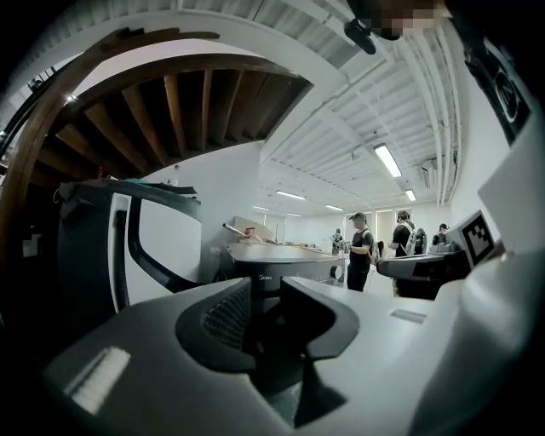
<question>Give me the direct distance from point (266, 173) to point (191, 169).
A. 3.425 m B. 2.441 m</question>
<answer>B</answer>
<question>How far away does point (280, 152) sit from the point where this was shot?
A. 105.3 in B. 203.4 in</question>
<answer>A</answer>
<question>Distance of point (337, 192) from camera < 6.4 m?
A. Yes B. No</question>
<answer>A</answer>
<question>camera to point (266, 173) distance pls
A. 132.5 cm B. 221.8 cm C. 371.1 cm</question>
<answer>C</answer>
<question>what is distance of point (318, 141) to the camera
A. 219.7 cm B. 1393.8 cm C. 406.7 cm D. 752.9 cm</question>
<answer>A</answer>
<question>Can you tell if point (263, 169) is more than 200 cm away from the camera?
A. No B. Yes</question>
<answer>B</answer>
